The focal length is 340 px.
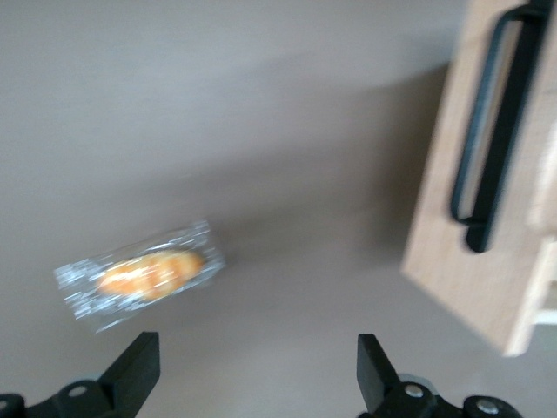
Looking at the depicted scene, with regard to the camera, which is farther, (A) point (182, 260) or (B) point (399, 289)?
(B) point (399, 289)

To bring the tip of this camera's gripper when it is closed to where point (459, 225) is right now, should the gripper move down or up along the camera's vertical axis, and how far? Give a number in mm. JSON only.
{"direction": "up", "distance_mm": 41}

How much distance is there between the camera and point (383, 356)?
0.125 metres

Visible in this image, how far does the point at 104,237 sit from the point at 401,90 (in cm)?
48.0

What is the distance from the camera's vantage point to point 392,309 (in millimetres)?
602

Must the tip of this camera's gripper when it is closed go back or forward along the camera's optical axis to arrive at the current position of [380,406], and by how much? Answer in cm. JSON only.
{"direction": "back", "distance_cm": 6.3}

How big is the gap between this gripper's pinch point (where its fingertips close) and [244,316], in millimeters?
395

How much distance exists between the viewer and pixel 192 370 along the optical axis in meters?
0.542

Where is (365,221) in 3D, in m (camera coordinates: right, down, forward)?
(0.136, 0.013, 0.546)

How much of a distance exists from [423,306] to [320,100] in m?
0.411

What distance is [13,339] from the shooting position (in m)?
0.470

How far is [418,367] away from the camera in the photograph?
0.649m

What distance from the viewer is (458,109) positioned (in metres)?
0.331

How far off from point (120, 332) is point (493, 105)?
542mm

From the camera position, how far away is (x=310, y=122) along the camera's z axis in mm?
488

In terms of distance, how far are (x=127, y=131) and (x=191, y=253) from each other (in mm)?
187

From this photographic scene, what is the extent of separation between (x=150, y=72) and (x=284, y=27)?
185mm

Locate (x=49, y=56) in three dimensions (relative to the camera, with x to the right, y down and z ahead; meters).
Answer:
(-0.275, -0.187, 0.399)

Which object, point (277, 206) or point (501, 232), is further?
point (277, 206)

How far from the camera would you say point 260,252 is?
51.9cm

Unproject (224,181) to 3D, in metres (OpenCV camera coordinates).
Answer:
(-0.081, -0.046, 0.481)

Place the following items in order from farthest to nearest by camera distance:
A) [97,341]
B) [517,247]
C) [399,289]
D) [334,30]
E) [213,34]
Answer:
1. [399,289]
2. [97,341]
3. [334,30]
4. [213,34]
5. [517,247]

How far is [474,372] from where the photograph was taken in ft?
2.253

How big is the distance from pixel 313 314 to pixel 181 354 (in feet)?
0.728

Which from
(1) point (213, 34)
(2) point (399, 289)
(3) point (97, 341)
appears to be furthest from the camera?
(2) point (399, 289)

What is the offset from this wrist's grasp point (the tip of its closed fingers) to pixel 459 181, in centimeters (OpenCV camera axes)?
(17.3, -8.1, 14.0)

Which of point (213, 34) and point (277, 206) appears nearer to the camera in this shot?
point (213, 34)
